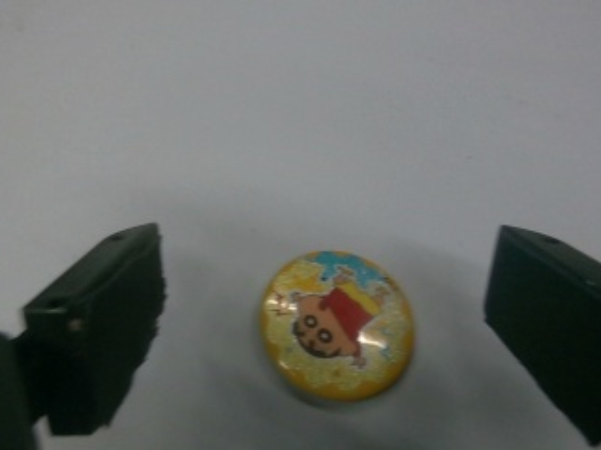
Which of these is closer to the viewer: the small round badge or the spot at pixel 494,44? small round badge
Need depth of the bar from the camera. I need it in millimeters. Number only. Can't see any bar.
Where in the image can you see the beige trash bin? Beige trash bin not found.
